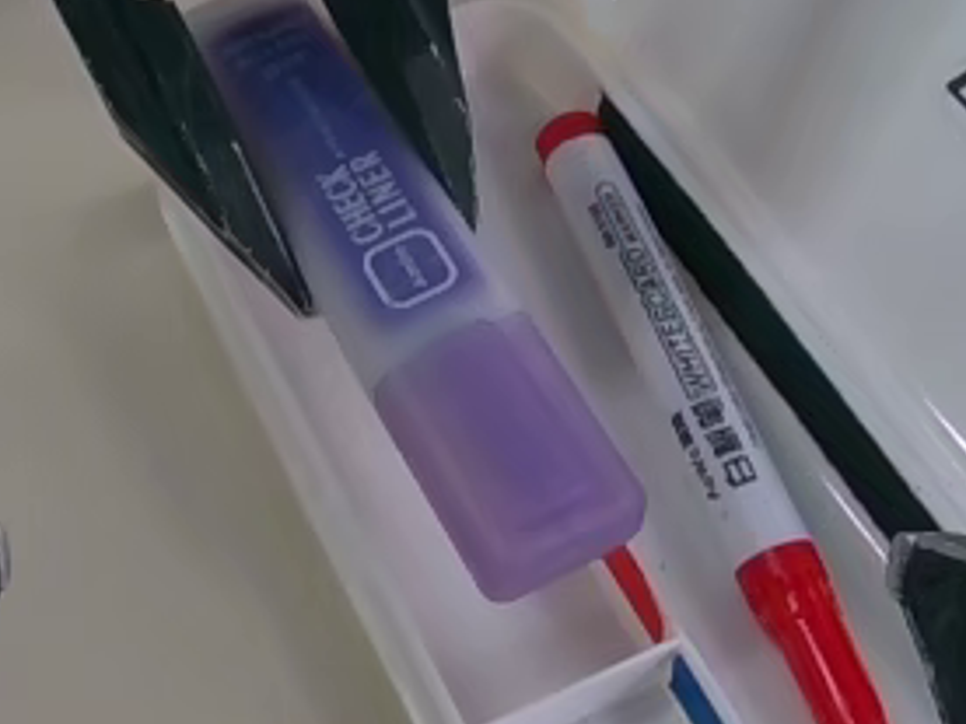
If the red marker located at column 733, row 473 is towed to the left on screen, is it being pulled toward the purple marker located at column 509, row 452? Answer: yes
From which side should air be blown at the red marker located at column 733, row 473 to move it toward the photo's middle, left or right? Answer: right
